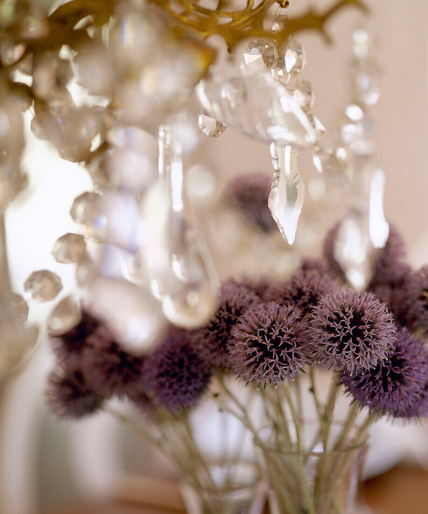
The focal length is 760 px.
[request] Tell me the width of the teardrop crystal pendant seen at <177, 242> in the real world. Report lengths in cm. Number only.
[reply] 2.9
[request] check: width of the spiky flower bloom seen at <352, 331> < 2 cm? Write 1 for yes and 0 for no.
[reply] 0
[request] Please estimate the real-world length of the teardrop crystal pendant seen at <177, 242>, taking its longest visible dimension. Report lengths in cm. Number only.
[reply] 10.6
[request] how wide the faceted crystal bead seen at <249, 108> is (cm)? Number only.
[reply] 2.5
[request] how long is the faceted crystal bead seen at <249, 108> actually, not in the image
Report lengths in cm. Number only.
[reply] 5.1
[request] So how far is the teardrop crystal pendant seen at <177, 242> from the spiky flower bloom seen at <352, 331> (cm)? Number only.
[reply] 10.1
